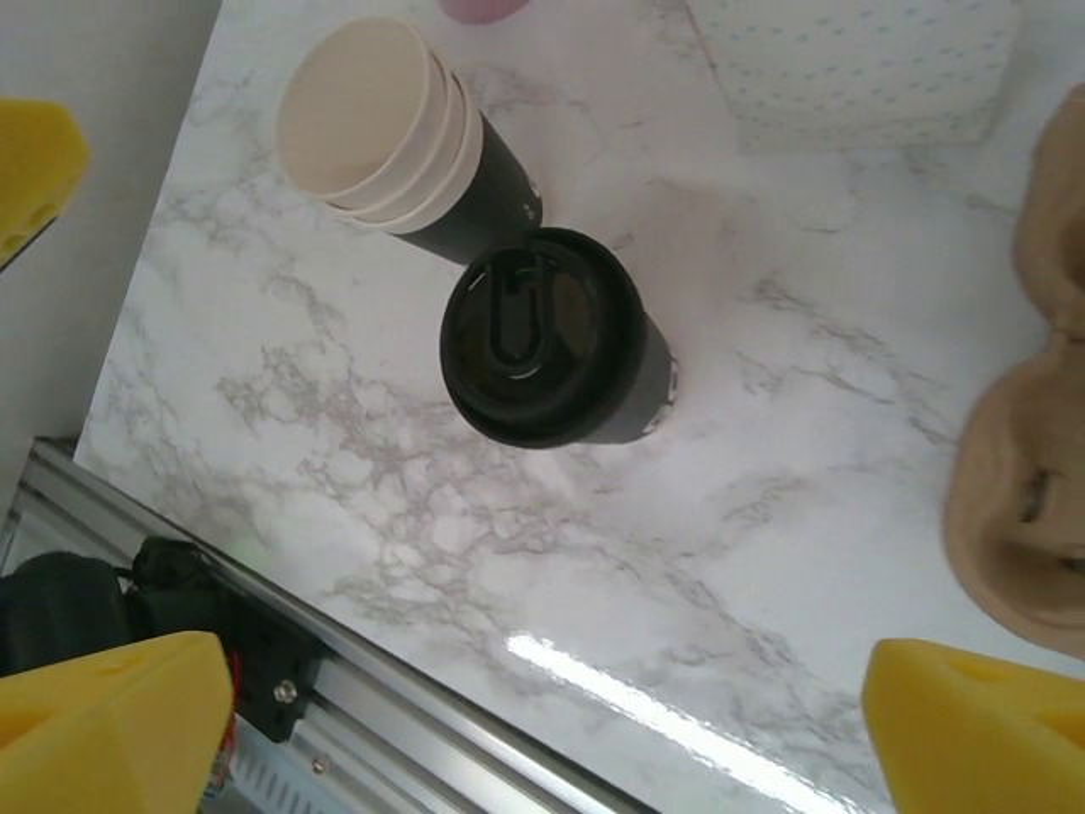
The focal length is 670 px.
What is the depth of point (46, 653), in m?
0.345
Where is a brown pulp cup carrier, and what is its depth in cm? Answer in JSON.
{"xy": [1014, 509], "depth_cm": 24.7}
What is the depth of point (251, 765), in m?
0.444
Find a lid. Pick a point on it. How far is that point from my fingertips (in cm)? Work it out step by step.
Where the fingertips would meet: at (546, 670), depth ≈ 9.3 cm
Lid: at (545, 329), depth ≈ 24.8 cm
Forward = object depth − fingertip depth = 24.8 − 9.3 = 15.5 cm
Right of the fingertips ≈ 0.0 cm
Down from the fingertips ≈ -6.7 cm
Total distance = √(forward² + right² + down²) = √(15.5² + 0.0² + (-6.7)²) = 16.9 cm
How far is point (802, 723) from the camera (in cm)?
29.9
